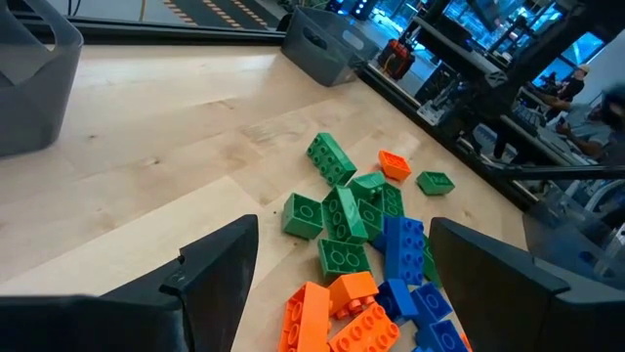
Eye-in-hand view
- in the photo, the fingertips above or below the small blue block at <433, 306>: above
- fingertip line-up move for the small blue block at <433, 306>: right: 9.7 centimetres, down: 15.2 centimetres
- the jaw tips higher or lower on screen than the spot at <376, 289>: higher
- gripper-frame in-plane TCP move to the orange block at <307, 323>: left: 1.6 centimetres, down: 10.0 centimetres
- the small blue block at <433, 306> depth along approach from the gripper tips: 13.5 centimetres
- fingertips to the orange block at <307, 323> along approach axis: 6.2 centimetres
